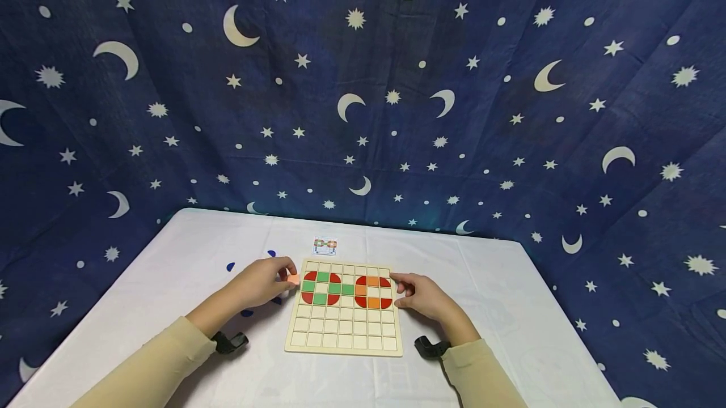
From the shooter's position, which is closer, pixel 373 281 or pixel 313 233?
pixel 373 281

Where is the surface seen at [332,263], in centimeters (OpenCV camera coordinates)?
(-7.1, 16.1, 65.0)

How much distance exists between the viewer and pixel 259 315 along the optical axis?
53.6 cm

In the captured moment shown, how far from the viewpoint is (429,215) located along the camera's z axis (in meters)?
0.803

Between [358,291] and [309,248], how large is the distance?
0.176 meters

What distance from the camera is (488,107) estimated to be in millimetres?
606

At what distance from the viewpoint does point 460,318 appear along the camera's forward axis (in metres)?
0.490

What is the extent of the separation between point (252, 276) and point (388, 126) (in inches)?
18.20

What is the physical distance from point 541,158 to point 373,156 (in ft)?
1.386

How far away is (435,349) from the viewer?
501 millimetres

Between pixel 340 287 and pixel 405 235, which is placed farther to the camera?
pixel 405 235

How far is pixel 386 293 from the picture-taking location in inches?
23.75

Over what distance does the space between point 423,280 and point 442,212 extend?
0.989 feet

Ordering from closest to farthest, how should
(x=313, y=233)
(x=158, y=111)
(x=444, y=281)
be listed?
(x=158, y=111), (x=444, y=281), (x=313, y=233)

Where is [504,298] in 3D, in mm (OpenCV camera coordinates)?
(347, 254, 641)

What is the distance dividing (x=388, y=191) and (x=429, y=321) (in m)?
0.372

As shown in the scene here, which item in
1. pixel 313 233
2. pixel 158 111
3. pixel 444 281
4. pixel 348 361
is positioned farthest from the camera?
pixel 313 233

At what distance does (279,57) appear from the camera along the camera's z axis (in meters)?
0.507

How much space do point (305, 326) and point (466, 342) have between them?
0.984ft

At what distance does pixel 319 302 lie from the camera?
0.565 m

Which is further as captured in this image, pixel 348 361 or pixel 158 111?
pixel 158 111

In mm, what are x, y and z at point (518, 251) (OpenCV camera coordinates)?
(472, 158, 790)

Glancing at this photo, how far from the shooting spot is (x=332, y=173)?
0.692 metres
